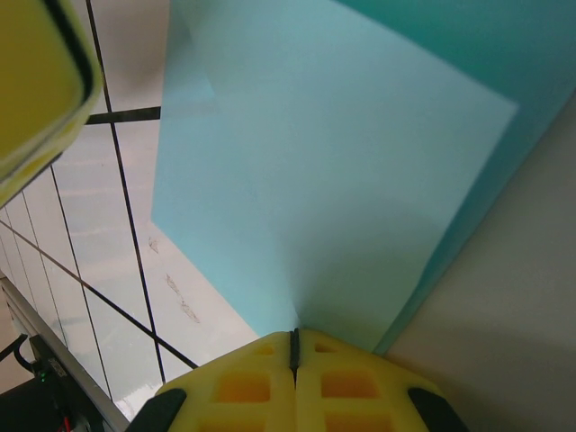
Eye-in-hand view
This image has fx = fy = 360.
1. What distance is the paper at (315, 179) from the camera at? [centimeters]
7.8 centimetres
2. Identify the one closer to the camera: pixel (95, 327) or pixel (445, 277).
pixel (445, 277)
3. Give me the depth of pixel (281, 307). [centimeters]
9.8 centimetres
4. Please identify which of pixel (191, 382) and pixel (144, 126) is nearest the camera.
pixel (191, 382)
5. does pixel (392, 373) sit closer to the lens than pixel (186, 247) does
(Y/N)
Y
